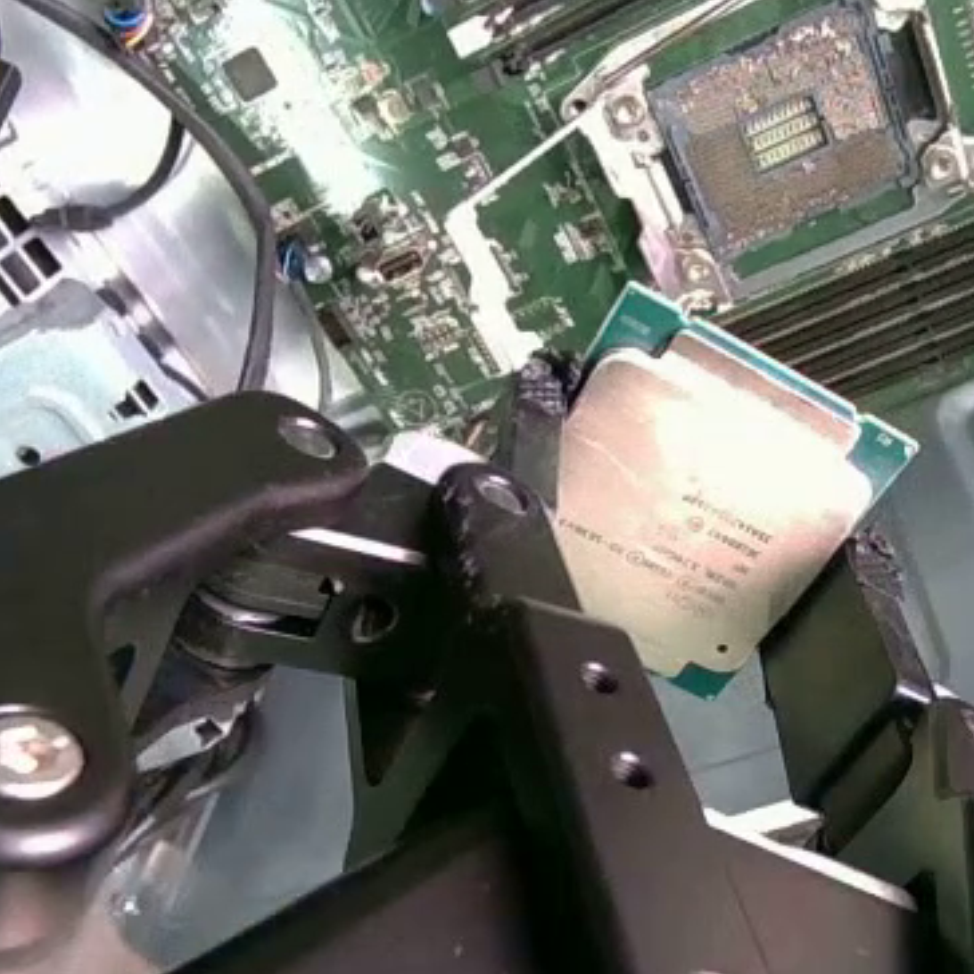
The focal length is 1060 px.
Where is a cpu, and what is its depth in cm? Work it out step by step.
Location: (713, 504)
Opposite edges: (576, 383), (812, 580)
Span in pixels = √((812 - 576)² + (580 - 383)²) = 307 px
Actual span ≈ 4.3 cm
Depth = focal length × actual span / span in pixels = 1060 × 4.3 / 307 = 14.8 cm
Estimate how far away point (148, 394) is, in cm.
24.4
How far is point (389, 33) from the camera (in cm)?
26.9
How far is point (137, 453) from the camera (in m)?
0.091
